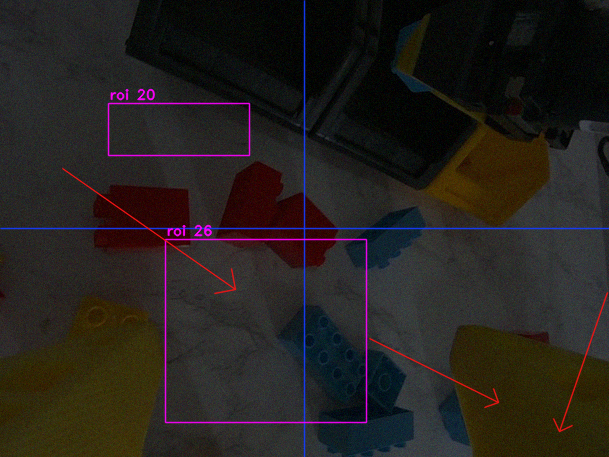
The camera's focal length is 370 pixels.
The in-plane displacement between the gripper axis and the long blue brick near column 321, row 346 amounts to one centimetre to the right and twelve centimetres down.
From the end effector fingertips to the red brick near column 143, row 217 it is thirteen centimetres.
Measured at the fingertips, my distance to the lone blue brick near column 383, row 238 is twenty centimetres.
